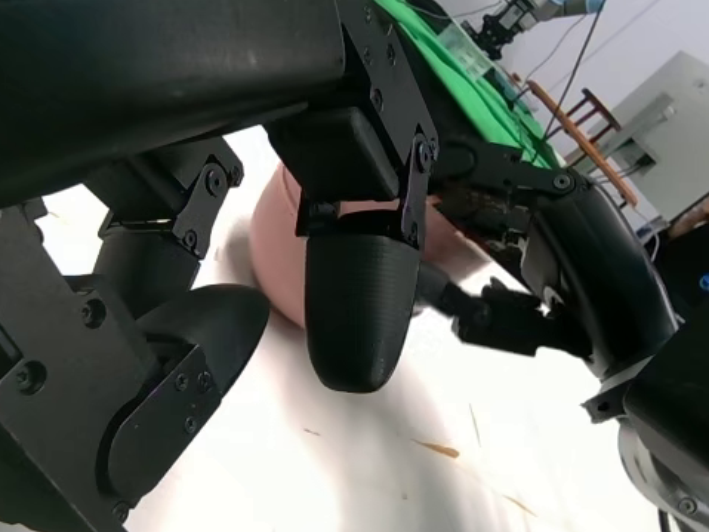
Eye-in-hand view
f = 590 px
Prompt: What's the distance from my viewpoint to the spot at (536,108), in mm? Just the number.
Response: 1634

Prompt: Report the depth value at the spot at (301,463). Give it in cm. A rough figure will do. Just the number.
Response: 28

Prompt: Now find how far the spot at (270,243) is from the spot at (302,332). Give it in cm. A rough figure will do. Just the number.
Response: 7

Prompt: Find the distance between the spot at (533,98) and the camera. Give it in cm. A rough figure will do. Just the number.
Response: 170

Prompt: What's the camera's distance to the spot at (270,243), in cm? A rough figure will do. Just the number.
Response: 31

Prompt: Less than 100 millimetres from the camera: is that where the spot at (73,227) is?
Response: no

